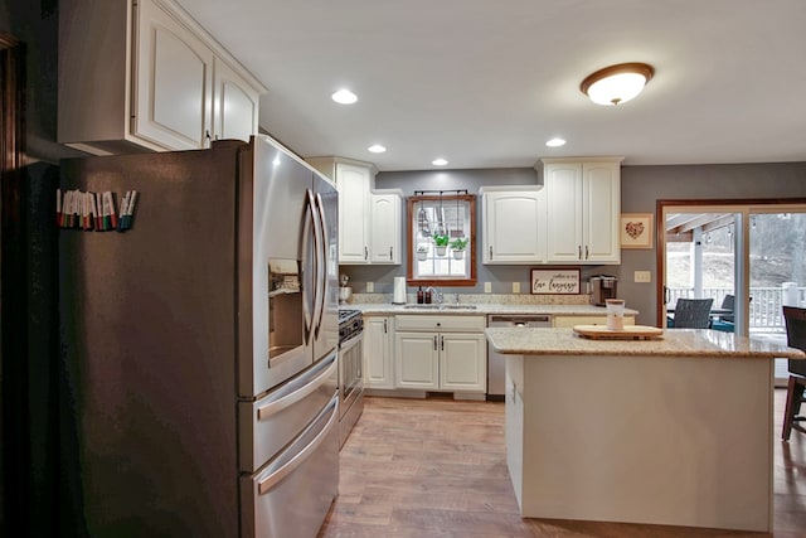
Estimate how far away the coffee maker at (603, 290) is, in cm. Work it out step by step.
Endpoints: (603, 274), (603, 306)
Physical size ≈ 32.7 cm
Apparent size = 306 - 274 = 32 px
Focal length ≈ 380 px
Depth = focal length · physical size / apparent size = 380 · 32.7 / 32 = 388.3 cm
